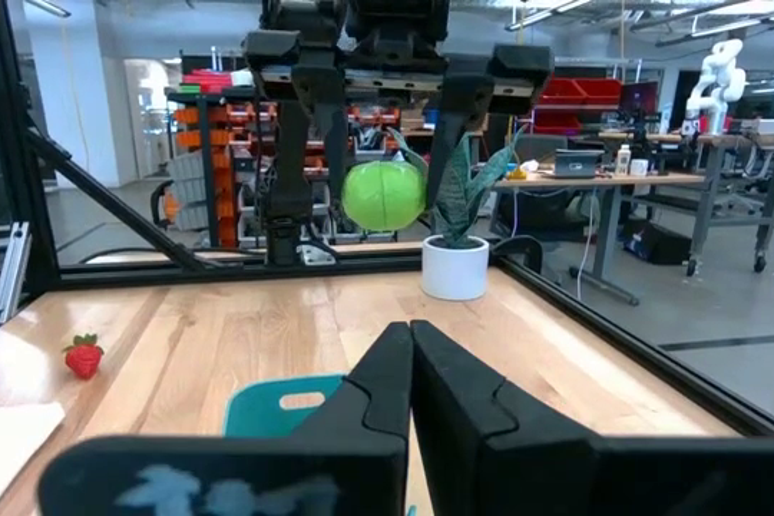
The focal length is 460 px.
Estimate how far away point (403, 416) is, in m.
0.06
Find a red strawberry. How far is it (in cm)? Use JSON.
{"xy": [83, 353], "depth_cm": 46.6}
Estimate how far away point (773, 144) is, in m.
3.29
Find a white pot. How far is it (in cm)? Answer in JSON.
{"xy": [453, 265], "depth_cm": 64.7}
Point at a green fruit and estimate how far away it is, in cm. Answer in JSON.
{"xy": [383, 195], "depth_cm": 27.6}
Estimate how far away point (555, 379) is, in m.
0.46
